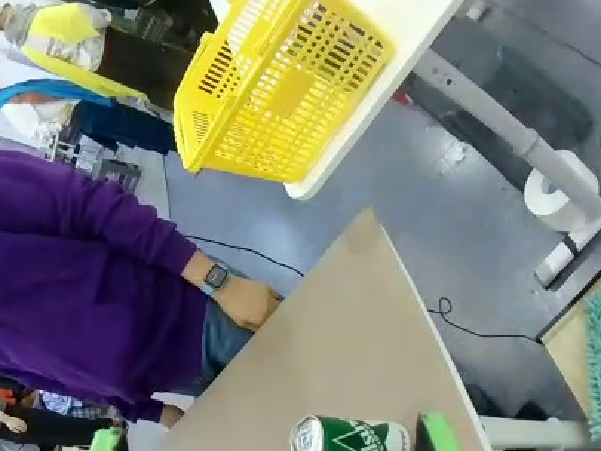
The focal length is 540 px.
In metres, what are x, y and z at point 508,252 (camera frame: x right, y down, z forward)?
(0.629, 0.073, 1.549)

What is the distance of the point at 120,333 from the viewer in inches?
37.58

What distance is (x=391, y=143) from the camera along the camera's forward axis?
7.103ft

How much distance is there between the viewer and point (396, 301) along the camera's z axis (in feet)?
2.127

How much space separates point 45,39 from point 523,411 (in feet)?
9.521

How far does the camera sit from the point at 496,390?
1420mm

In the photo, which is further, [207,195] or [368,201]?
[207,195]

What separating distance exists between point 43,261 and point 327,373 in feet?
1.746

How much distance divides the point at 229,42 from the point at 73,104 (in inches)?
105.65

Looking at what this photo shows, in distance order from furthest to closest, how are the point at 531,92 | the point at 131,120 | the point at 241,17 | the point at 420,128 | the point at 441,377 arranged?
the point at 131,120
the point at 420,128
the point at 531,92
the point at 241,17
the point at 441,377

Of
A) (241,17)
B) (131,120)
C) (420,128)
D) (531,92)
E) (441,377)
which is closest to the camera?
(441,377)

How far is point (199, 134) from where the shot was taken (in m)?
0.824

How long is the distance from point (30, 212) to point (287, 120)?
0.470m

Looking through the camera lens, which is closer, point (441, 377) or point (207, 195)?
point (441, 377)

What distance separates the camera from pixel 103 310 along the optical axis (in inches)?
36.88

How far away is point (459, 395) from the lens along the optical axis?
0.524 m

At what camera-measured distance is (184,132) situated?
0.815m

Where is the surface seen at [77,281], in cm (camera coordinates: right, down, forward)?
(-40.0, 9.8, 91.1)

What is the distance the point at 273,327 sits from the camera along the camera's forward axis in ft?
2.809

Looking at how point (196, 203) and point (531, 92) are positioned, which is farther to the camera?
point (196, 203)

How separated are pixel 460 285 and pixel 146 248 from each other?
3.571 feet

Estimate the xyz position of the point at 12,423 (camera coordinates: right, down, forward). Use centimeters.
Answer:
(-174.9, 121.4, 282.1)

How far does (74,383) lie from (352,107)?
0.732m
